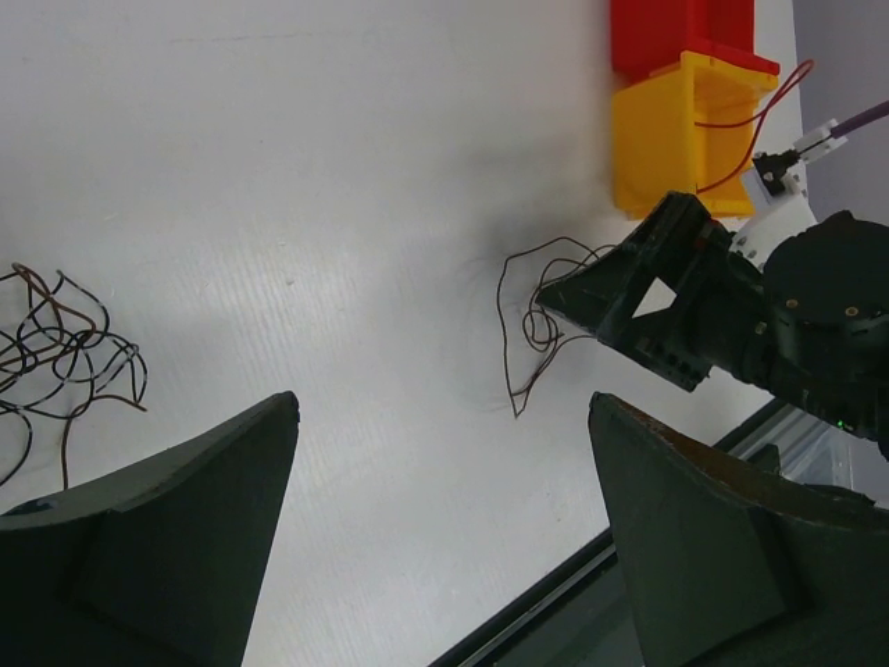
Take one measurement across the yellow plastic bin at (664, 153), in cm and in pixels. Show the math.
True span ~ 15.8 cm
Edges: (615, 168), (769, 75)
Apparent span = sqrt((769 - 615)**2 + (168 - 75)**2) = 180 px
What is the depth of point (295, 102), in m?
0.32
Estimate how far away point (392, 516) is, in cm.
38.0
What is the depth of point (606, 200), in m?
0.48
